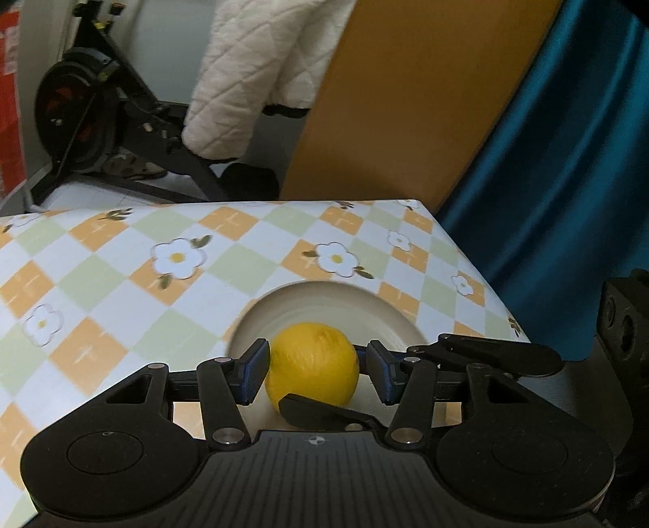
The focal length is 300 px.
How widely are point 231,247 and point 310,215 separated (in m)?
0.132

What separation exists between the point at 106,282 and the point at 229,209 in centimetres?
18.0

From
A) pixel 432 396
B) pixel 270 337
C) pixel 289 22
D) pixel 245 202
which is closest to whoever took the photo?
pixel 432 396

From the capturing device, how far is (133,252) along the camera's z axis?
268mm

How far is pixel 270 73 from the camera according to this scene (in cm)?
51.7

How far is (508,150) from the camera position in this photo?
1.447 ft

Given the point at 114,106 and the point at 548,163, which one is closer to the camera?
the point at 548,163

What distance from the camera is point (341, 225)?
1.350 feet

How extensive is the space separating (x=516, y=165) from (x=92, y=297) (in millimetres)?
660

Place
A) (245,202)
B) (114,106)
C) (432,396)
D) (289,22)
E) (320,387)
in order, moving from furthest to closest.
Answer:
(114,106)
(289,22)
(245,202)
(320,387)
(432,396)

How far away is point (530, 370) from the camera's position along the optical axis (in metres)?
0.129

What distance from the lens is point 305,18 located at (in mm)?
443

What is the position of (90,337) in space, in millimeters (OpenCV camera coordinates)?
(-190, 53, 197)

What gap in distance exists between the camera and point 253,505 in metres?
0.039

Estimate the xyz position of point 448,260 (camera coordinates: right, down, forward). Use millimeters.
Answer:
(205, -22, 445)

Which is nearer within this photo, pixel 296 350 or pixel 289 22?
pixel 296 350

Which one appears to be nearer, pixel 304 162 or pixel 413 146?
pixel 413 146

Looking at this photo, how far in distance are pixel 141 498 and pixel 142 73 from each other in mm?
1360

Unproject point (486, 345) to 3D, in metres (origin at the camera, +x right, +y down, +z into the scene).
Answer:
(0.103, 0.043, 0.161)

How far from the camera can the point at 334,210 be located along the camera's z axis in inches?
17.04

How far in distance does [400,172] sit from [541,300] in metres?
0.363

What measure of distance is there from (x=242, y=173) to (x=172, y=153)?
1.130 ft

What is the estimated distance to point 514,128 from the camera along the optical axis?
0.413m
